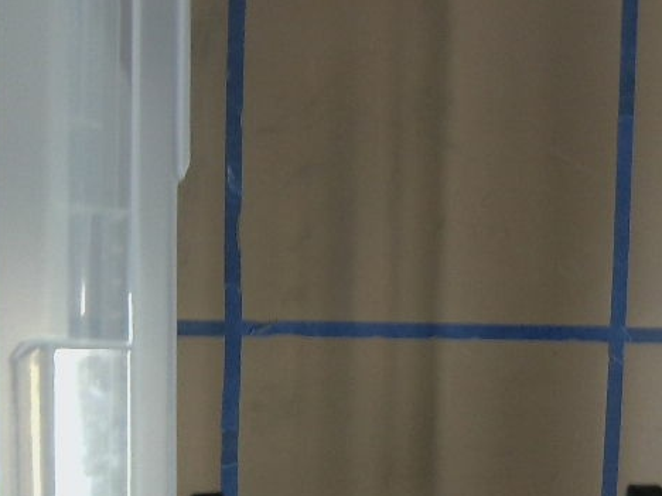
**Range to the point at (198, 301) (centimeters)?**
~39.9 centimetres

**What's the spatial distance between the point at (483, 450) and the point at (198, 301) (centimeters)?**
~19.8 centimetres

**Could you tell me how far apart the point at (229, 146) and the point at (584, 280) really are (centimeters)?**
~23.2 centimetres

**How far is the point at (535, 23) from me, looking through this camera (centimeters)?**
~39.5 centimetres

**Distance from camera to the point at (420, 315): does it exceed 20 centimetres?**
yes

